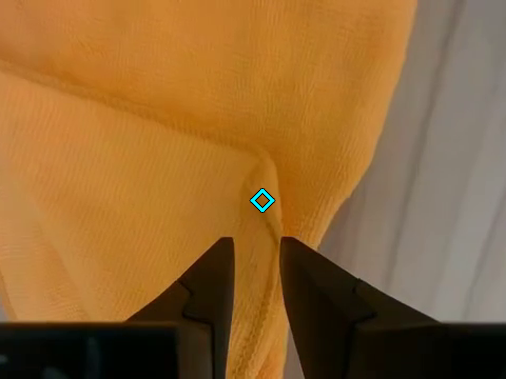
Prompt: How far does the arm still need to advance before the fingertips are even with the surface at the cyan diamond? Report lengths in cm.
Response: 3.0 centimetres

